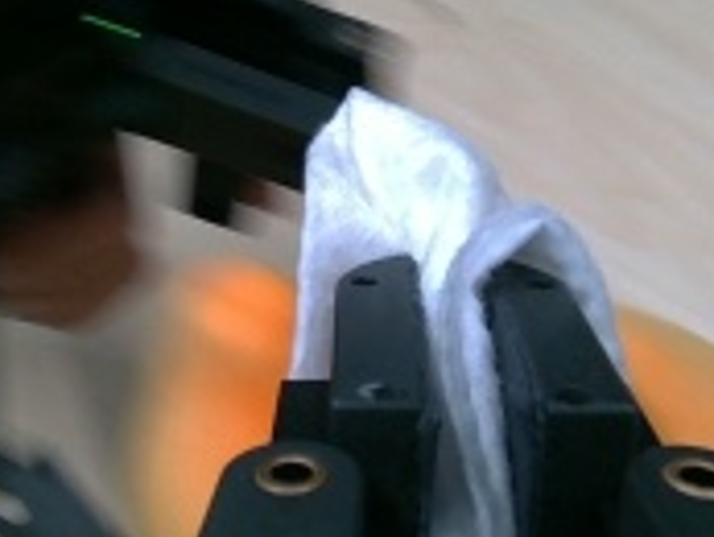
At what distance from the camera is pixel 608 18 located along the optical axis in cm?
38.4

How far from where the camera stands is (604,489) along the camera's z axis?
0.246 ft

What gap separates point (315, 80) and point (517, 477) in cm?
11.3

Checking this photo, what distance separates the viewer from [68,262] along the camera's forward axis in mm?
191

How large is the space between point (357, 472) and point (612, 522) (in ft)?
0.074

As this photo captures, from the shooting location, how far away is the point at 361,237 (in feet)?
0.384

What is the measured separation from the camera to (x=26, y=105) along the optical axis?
15.1 cm

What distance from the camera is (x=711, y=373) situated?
25.2 centimetres

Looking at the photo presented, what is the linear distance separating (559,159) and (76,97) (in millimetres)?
207

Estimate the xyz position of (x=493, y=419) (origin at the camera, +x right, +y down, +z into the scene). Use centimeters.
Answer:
(1.3, 1.5, 8.7)

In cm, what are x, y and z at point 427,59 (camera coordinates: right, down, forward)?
(2.9, -8.8, 37.8)

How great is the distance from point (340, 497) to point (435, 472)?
21mm

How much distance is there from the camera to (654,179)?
1.019ft

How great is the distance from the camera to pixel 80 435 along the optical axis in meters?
0.264

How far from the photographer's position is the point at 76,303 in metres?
0.201

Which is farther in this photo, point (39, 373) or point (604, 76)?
point (604, 76)

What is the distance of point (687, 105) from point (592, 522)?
0.292m

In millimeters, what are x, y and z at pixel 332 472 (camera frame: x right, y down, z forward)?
(-2, 15, 68)

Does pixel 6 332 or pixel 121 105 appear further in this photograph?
pixel 6 332

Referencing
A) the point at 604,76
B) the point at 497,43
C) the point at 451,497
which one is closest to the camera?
the point at 451,497

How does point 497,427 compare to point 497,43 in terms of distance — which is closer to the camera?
point 497,427

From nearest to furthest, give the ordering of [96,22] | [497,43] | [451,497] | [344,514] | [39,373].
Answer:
[344,514]
[451,497]
[96,22]
[39,373]
[497,43]
